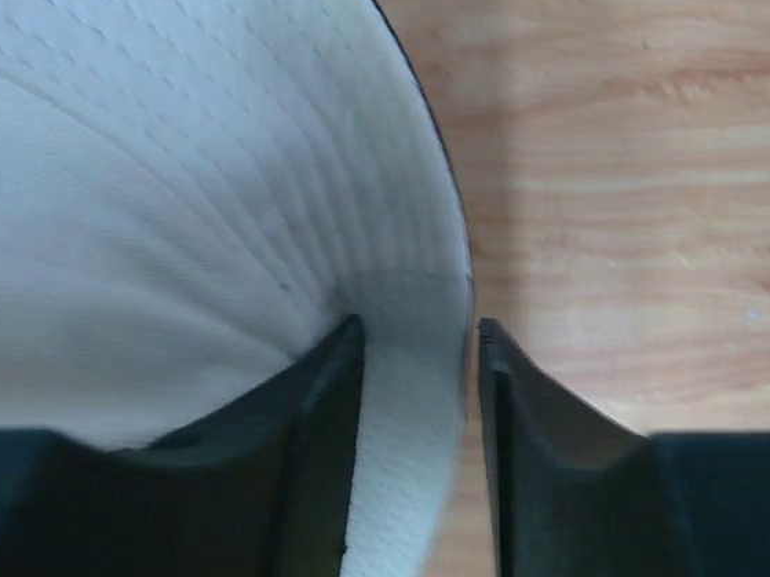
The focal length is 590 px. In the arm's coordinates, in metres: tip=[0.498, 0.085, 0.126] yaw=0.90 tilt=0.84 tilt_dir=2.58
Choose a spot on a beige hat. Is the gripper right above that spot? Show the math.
Beige hat: pixel (163, 190)
Spot straight below the gripper: (432, 325)
Error right in the picture ≈ -0.080 m
Error up in the picture ≈ 0.038 m
Picture right, in the arm's axes = (cos(yaw), sin(yaw)) = (cos(0.90), sin(0.90)) = (0.622, 0.783)
Picture up, in the arm's axes = (-sin(yaw), cos(yaw)) = (-0.783, 0.622)
Move = error right × picture right + error up × picture up = -0.080 × (0.622, 0.783) + 0.038 × (-0.783, 0.622) = (-0.080, -0.039) m
New position = tip + move = (0.498, 0.085) + (-0.080, -0.039) = (0.418, 0.046) m
Distance to move = √((-0.080)² + (-0.039)²) = 0.089 m
Lined up (within 0.02 m)? 0.089 ≥ 0.02, so no
